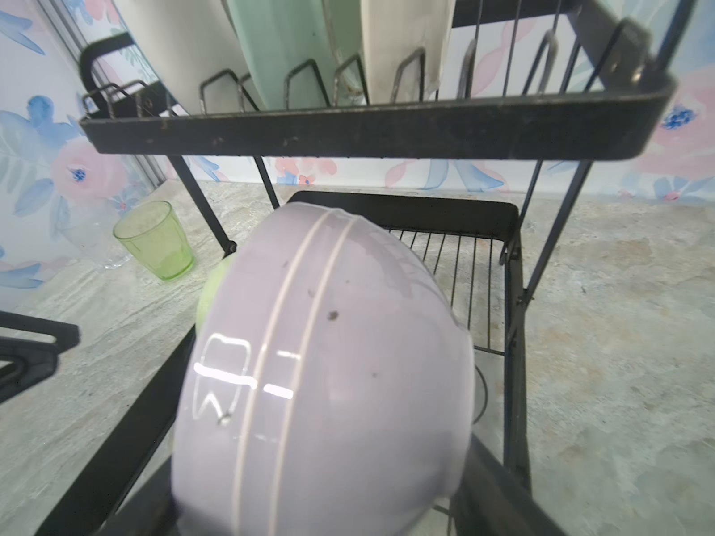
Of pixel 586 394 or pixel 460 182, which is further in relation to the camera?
pixel 460 182

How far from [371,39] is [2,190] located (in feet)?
2.379

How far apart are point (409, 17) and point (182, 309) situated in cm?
41.2

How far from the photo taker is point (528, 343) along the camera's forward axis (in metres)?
0.313

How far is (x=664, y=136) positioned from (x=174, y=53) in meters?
0.539

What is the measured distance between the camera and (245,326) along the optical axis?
0.212 ft

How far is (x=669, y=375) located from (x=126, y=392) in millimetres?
528

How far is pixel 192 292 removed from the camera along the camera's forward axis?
41.5 centimetres

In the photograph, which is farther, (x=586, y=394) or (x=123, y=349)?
(x=123, y=349)

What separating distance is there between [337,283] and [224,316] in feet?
0.088

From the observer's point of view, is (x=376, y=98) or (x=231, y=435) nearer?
(x=231, y=435)

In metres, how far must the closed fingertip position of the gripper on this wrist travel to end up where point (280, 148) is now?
0.108

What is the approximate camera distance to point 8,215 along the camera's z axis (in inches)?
18.63

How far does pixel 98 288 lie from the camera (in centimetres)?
44.7

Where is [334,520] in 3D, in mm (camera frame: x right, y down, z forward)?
(-5, 50, 63)

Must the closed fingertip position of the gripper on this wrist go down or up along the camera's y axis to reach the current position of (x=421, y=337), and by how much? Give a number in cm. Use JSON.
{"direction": "up", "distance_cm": 3.4}

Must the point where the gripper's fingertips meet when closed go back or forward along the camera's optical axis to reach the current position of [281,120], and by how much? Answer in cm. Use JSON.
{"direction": "forward", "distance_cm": 2.5}

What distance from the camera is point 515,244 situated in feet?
1.024

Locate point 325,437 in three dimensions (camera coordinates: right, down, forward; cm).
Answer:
(-0.7, 3.3, 6.1)

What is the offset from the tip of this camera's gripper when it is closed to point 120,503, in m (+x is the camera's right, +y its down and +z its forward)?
(-0.182, 0.129, 0.131)

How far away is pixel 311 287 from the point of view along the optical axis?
6.9cm

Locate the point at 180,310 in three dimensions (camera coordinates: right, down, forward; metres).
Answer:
(-0.246, 0.055, 0.394)

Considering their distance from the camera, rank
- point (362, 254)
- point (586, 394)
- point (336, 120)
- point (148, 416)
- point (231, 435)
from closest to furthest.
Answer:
1. point (231, 435)
2. point (362, 254)
3. point (336, 120)
4. point (148, 416)
5. point (586, 394)

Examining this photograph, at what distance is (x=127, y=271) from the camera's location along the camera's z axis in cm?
46.6

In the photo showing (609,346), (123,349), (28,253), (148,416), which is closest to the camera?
(148,416)

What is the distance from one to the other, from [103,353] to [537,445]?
19.04 inches

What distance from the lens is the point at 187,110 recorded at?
140 mm
